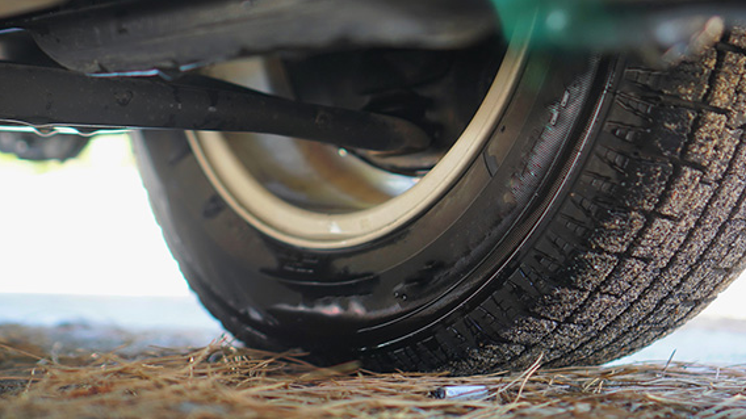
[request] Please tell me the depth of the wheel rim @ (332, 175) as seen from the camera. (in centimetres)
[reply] The estimated depth of the wheel rim @ (332, 175) from the camera is 102.4 centimetres.
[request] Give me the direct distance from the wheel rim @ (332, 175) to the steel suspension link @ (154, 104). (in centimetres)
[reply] The straight-line distance between the wheel rim @ (332, 175) and the steel suspension link @ (154, 104) is 29.6 centimetres.
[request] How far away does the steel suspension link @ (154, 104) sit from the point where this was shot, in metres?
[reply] From the viewpoint of this photo, the steel suspension link @ (154, 104) is 0.768 metres away.
